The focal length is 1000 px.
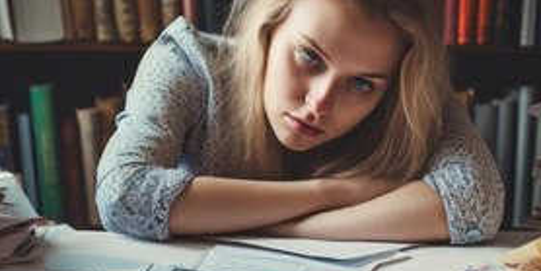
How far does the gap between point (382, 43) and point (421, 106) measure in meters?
0.12

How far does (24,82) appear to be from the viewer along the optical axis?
266 centimetres

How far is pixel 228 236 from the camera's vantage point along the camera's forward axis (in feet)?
4.20

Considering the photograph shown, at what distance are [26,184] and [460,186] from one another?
136 centimetres

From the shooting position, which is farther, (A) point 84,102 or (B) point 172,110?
(A) point 84,102

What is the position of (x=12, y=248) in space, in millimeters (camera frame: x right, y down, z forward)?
(-279, 122, 1093)

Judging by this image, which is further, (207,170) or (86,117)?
(86,117)

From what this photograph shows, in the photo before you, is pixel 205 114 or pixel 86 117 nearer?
pixel 205 114

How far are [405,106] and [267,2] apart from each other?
0.84 ft

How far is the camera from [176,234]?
4.20ft

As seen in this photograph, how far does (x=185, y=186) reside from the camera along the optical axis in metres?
1.29

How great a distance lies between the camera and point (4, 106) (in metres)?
2.40

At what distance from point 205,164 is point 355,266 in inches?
19.3

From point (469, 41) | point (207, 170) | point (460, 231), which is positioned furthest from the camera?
point (469, 41)

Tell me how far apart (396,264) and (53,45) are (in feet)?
4.59

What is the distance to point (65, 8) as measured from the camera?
232cm

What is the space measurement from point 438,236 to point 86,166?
50.5 inches

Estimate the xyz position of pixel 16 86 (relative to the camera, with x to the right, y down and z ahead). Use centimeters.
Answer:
(-67, -13, 267)

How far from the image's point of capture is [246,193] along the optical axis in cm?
131

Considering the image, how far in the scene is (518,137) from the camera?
237 cm

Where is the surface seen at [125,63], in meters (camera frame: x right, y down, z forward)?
(-0.38, -0.19, 2.64)

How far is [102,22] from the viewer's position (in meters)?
2.32

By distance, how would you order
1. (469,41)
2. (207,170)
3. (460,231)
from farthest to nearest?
(469,41) > (207,170) > (460,231)
